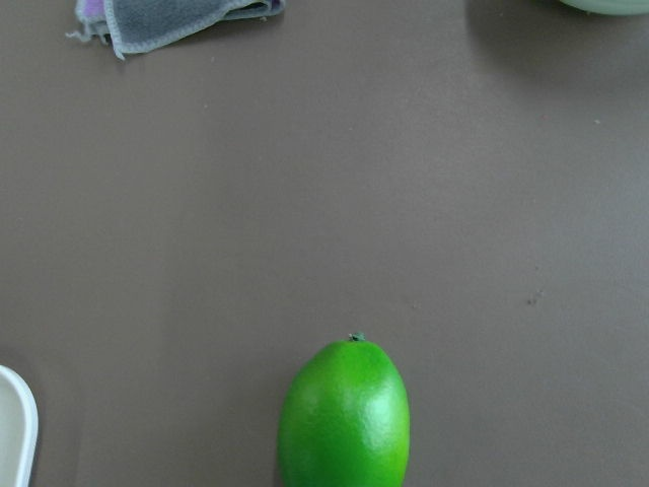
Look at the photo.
- the spot at pixel column 427, row 388 z-depth: 8.7 inches
- depth to the spot at pixel column 240, row 435: 8.8 inches
- distance camera to the spot at pixel column 231, row 344: 9.3 inches
- closest between the spot at pixel column 402, row 370 and the spot at pixel column 101, row 114: The spot at pixel column 402, row 370
- the spot at pixel column 498, row 94 camera depth: 10.0 inches
- the spot at pixel column 267, row 421 distance from viewpoint: 8.8 inches
- 3D distance between the spot at pixel column 231, row 344 and the spot at pixel column 240, row 435: 1.7 inches
